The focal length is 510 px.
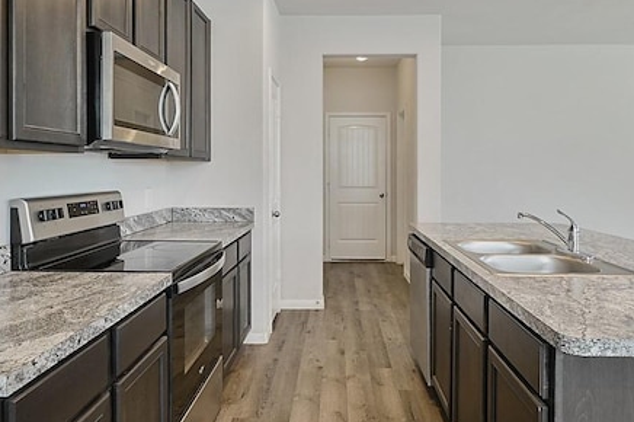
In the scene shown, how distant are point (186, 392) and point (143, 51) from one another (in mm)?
1462

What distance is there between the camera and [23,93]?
4.78 ft

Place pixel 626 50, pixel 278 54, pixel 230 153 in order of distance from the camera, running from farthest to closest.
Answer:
pixel 626 50, pixel 278 54, pixel 230 153

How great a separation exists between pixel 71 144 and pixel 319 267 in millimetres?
3210

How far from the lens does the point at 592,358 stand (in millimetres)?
1253

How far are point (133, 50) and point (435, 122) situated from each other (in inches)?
127

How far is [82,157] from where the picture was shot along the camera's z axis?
8.00ft

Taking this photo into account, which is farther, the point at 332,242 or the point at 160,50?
the point at 332,242

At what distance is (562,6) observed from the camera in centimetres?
436

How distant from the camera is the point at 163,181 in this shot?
3580mm

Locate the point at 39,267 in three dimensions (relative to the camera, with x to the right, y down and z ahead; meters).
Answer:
(-1.05, 0.21, 1.98)

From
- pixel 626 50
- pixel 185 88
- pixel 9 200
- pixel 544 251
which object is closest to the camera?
pixel 9 200

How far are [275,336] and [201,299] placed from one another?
1761mm

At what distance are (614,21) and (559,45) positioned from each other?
0.99m

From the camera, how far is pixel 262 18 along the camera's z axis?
3680 millimetres

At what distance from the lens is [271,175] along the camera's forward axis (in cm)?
404

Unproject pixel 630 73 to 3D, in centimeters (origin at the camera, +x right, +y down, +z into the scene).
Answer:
(361, -159, 578)

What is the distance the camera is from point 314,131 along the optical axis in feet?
15.4

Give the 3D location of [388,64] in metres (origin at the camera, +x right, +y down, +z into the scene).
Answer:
(0.99, -2.02, 6.93)

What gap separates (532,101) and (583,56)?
77cm

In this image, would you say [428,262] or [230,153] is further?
[230,153]

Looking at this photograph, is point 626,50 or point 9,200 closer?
point 9,200

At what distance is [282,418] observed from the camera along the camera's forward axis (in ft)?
8.96
